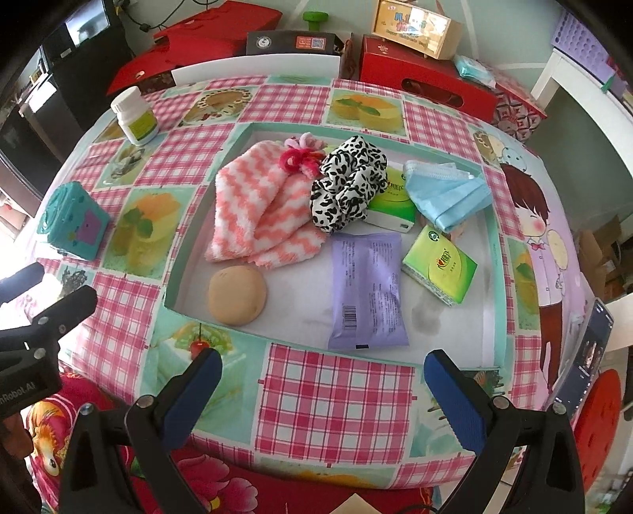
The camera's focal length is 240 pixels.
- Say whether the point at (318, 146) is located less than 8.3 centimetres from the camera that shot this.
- No
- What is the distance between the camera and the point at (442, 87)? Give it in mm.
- 359 millimetres
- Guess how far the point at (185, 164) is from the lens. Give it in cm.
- 25.5 centimetres
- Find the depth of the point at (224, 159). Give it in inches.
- 8.5 inches
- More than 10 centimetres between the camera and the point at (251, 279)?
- Yes
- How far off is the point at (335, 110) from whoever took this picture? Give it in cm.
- 29.5 centimetres
